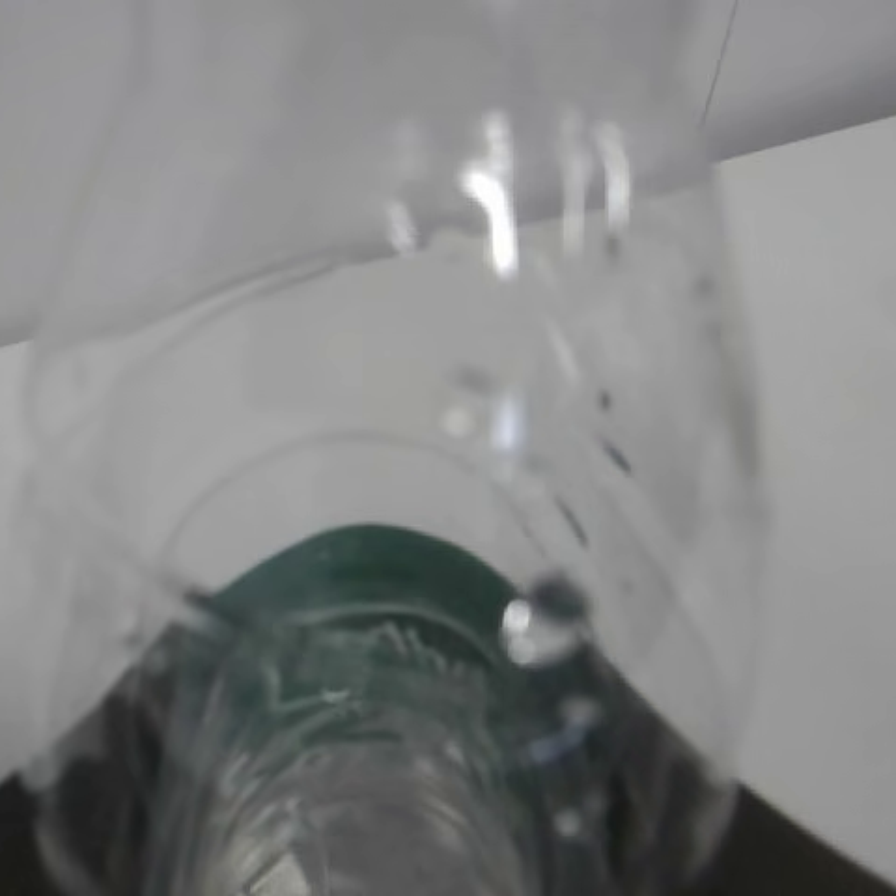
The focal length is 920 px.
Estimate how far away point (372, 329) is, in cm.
32.4
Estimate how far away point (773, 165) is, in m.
0.475
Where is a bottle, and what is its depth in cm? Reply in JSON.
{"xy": [392, 484], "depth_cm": 26.0}
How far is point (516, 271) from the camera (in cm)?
36.8
